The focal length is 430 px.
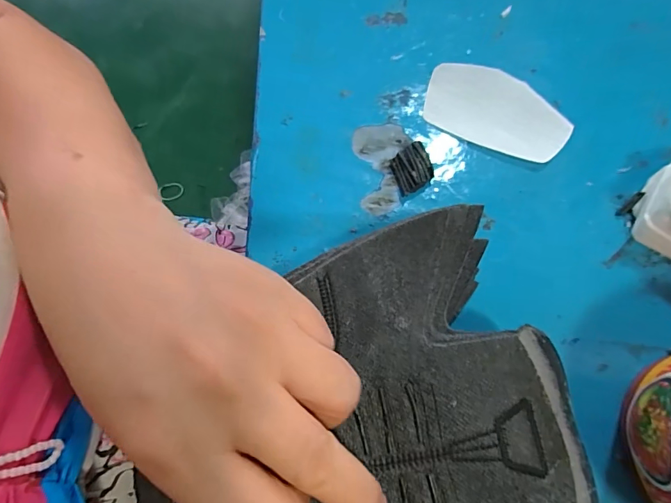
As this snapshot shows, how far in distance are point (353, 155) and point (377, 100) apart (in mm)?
45

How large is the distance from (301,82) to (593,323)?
0.24m

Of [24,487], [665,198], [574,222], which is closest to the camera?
[24,487]

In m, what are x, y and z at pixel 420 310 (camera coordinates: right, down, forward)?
(0.038, 0.026, 0.192)

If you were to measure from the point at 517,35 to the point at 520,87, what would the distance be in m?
0.05

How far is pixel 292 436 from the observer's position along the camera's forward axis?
13.7cm

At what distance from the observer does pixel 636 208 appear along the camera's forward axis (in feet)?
0.85

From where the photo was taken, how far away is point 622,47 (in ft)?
0.98

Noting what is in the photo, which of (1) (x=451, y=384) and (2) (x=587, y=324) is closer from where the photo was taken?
(1) (x=451, y=384)

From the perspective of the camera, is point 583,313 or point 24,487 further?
point 583,313

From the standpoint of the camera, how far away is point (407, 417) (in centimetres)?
18.0

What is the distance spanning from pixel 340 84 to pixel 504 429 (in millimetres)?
230

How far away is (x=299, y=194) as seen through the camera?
27.0 cm

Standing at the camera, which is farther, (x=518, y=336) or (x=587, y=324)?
(x=587, y=324)

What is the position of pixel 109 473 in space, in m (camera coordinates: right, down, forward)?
(-0.117, 0.115, 0.222)

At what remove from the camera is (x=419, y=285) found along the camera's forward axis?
195mm

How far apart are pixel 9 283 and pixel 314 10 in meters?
0.26

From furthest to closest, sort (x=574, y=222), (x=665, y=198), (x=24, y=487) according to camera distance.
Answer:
(x=574, y=222) → (x=665, y=198) → (x=24, y=487)

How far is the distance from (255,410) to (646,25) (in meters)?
0.36

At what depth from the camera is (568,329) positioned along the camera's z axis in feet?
0.80

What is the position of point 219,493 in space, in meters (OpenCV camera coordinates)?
(-0.034, 0.070, 0.124)

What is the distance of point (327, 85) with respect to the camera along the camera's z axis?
29.2 centimetres

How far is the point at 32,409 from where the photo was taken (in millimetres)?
163
